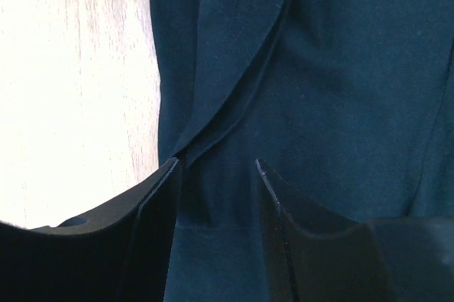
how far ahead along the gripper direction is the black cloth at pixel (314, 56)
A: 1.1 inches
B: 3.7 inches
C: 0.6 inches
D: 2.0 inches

D

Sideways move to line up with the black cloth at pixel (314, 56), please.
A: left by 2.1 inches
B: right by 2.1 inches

B

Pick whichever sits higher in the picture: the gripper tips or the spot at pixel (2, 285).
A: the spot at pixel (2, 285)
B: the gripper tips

B

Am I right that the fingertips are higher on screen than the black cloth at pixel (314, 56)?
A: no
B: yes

A

